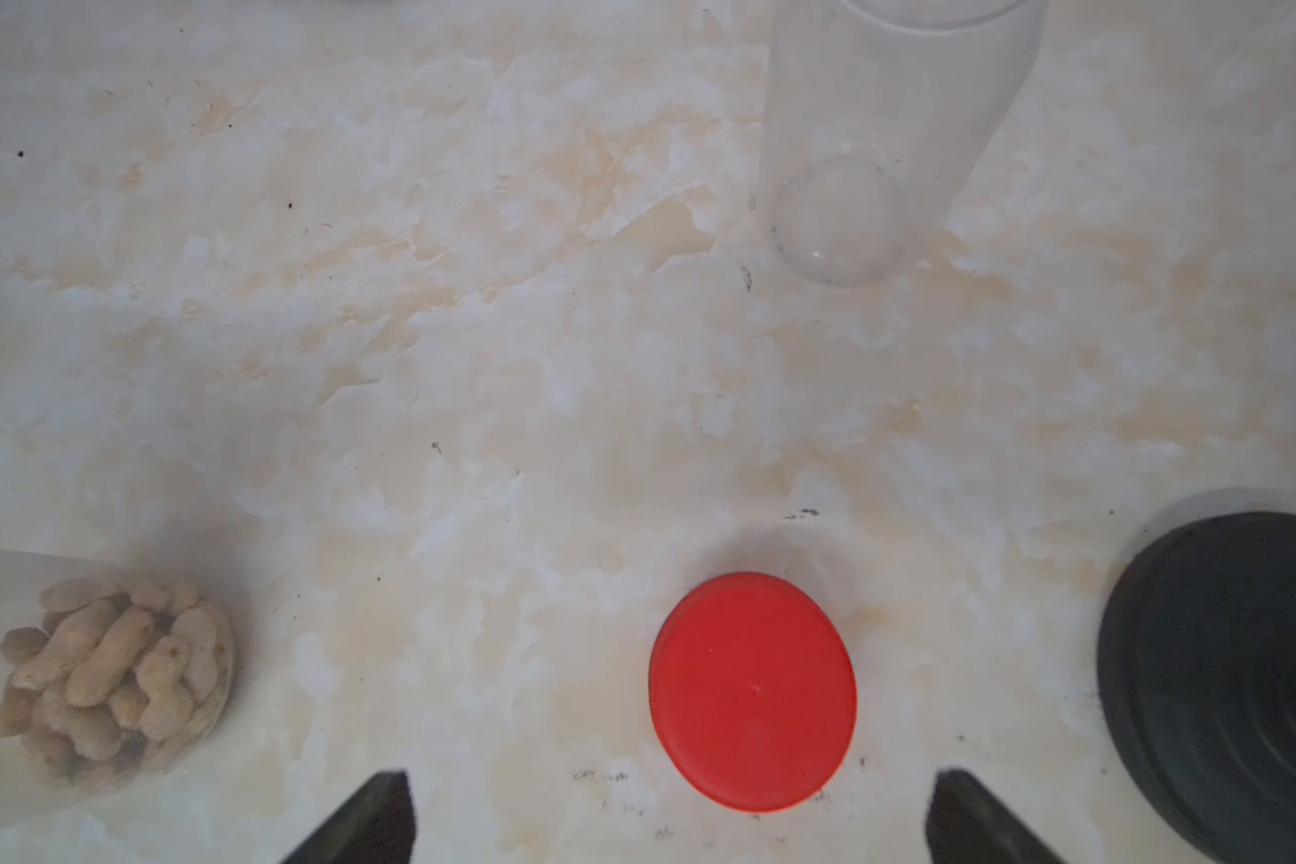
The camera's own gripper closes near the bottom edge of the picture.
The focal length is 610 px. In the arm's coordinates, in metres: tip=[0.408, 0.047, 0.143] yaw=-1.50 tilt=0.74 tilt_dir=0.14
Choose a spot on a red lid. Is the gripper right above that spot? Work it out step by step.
Red lid: at (753, 671)
Going straight down, the gripper lands at: (693, 737)
Offset right in the picture: about 0.019 m
Offset up in the picture: about 0.019 m
Picture right, in the arm's axes = (cos(yaw), sin(yaw)) = (cos(-1.50), sin(-1.50)) = (0.071, -0.997)
Picture up, in the arm's axes = (-sin(yaw), cos(yaw)) = (0.997, 0.071)
Move = offset right * picture right + offset up * picture up = 0.019 * (0.071, -0.997) + 0.019 * (0.997, 0.071) = (0.020, -0.018) m
Target = tip + move = (0.408, 0.047) + (0.020, -0.018) = (0.428, 0.029) m
Length of the move = sqrt(0.020^2 + (-0.018)^2) = 0.027 m
Lined up (within 0.02 m)? 0.027 >= 0.02, so no
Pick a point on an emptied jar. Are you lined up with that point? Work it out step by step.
Emptied jar: at (905, 24)
Going straight down, the gripper lands at: (693, 737)
Offset right in the picture: about 0.052 m
Offset up in the picture: about 0.156 m
Picture right, in the arm's axes = (cos(yaw), sin(yaw)) = (cos(-1.50), sin(-1.50)) = (0.071, -0.997)
Picture up, in the arm's axes = (-sin(yaw), cos(yaw)) = (0.997, 0.071)
Move = offset right * picture right + offset up * picture up = 0.052 * (0.071, -0.997) + 0.156 * (0.997, 0.071) = (0.159, -0.041) m
Target = tip + move = (0.408, 0.047) + (0.159, -0.041) = (0.567, 0.006) m
Length of the move = sqrt(0.159^2 + (-0.041)^2) = 0.164 m
Lined up (within 0.02 m)? 0.164 >= 0.02, so no
